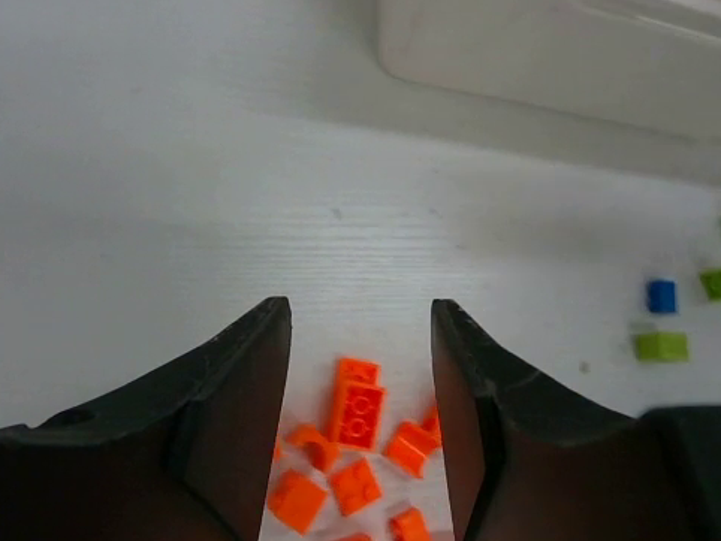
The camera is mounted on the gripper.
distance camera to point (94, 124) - 22.6 centimetres
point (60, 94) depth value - 22.5 centimetres
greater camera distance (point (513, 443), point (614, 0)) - point (614, 0)
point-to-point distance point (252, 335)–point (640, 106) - 24.3 centimetres
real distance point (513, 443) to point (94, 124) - 21.5 centimetres
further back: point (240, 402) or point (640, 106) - point (640, 106)
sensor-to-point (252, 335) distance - 11.5 centimetres
